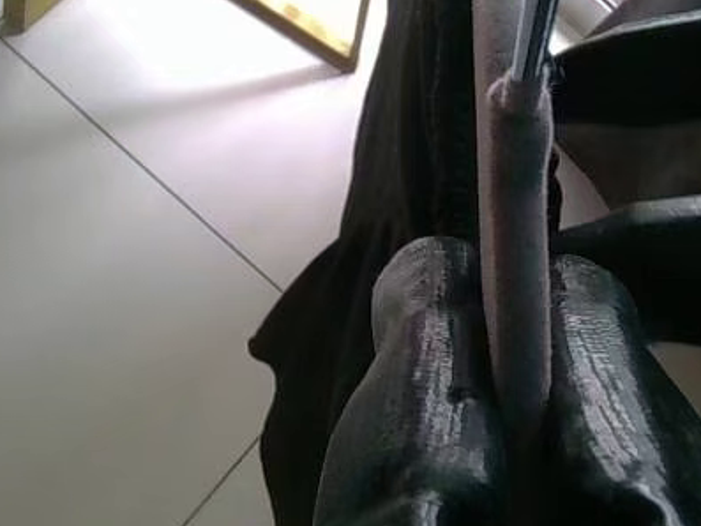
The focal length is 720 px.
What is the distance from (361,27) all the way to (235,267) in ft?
1.24

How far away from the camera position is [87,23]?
0.95m

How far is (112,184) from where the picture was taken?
0.90m

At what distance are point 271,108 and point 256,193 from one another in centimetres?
12.9

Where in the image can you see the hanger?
(509, 189)

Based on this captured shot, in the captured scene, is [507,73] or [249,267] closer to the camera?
[507,73]

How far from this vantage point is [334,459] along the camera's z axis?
0.07 m

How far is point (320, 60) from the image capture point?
1031 mm

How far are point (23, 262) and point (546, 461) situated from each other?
2.923ft

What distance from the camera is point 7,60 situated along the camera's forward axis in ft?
2.99

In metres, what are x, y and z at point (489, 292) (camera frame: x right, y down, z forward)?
(0.014, 0.003, 0.071)

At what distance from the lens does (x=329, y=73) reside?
40.46 inches

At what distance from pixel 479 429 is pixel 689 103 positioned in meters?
0.14

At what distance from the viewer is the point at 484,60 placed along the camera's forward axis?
0.248ft

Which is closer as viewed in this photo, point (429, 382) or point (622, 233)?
point (429, 382)

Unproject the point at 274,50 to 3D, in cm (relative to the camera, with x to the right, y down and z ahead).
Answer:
(-10.7, -30.2, 101.4)

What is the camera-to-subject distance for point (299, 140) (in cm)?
98.1

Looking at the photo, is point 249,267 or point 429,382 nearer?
point 429,382
